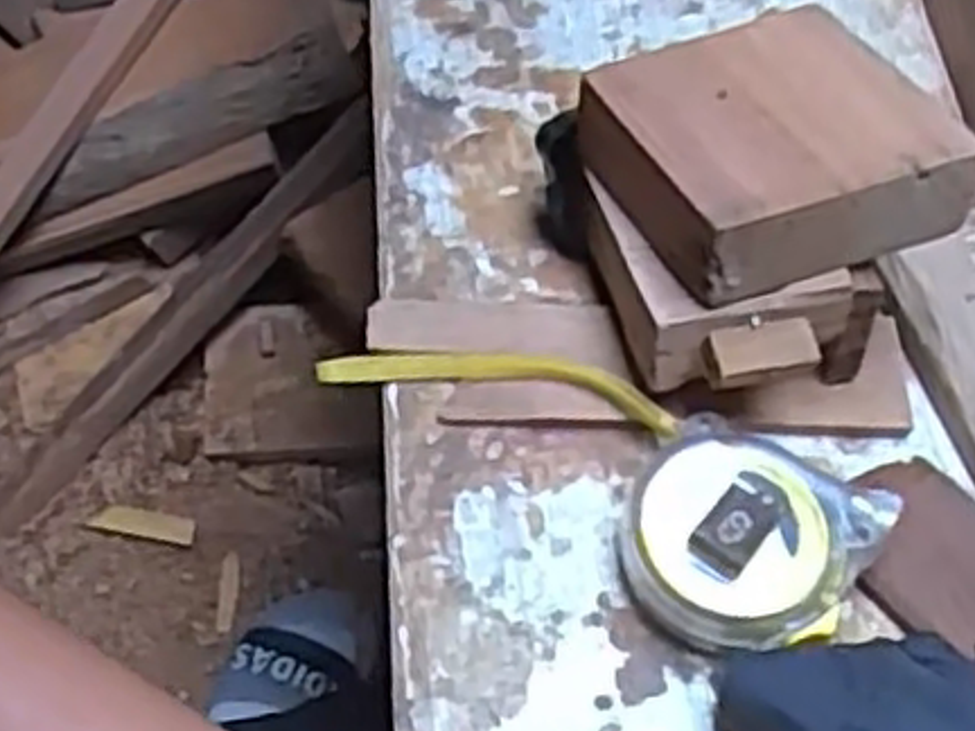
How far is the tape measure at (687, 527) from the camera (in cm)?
45.2
